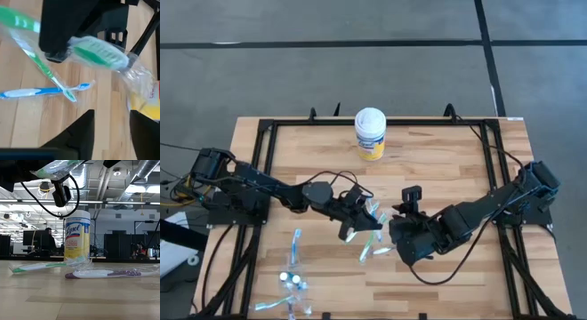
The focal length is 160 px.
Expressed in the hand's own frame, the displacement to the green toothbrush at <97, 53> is 0.4 inches to the left, 1.7 inches up and 0.5 inches back.
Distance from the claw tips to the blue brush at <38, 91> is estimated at 8.9 inches.
